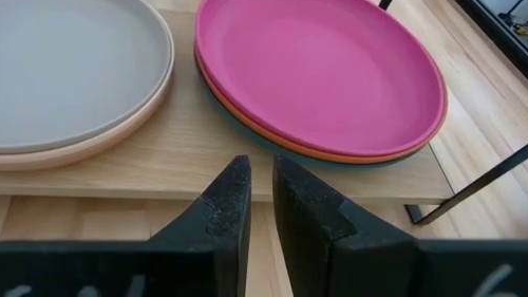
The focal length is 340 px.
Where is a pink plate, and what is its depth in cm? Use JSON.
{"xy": [319, 59], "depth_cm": 29.3}
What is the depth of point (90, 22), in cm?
28.1
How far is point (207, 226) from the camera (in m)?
0.063
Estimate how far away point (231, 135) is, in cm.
25.1
